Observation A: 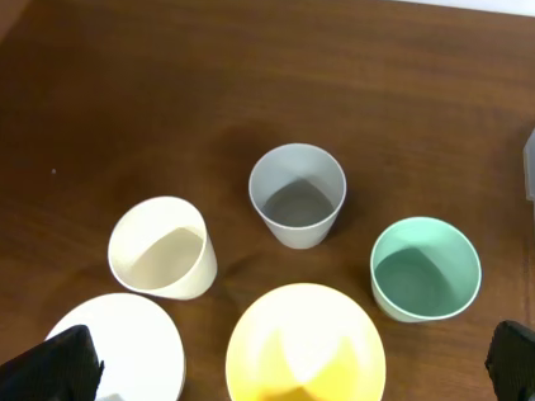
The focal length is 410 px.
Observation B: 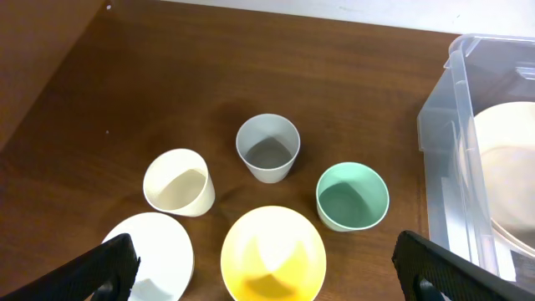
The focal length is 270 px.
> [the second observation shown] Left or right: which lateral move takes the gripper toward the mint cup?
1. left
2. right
2. right
